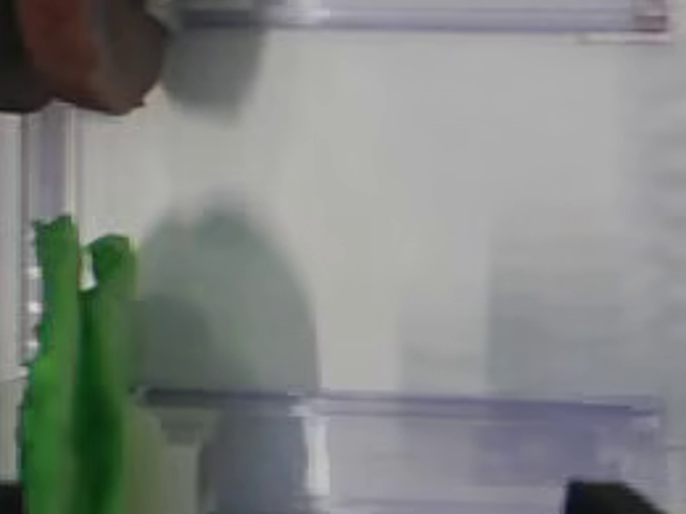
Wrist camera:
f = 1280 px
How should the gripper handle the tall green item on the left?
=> Grip it gently around its upright part and lift slowly, so it isn't crushed or torn.
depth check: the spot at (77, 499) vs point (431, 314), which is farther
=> point (431, 314)
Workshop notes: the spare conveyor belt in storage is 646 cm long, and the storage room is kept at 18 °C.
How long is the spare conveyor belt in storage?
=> The spare conveyor belt is 646 cm long.
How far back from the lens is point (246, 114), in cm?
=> roughly 33.1 cm
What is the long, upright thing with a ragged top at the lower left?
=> A bright green, leafy-looking item
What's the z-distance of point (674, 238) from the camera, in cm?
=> roughly 32.2 cm
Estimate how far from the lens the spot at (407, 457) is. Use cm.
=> roughly 32.8 cm
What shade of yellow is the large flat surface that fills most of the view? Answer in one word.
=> White
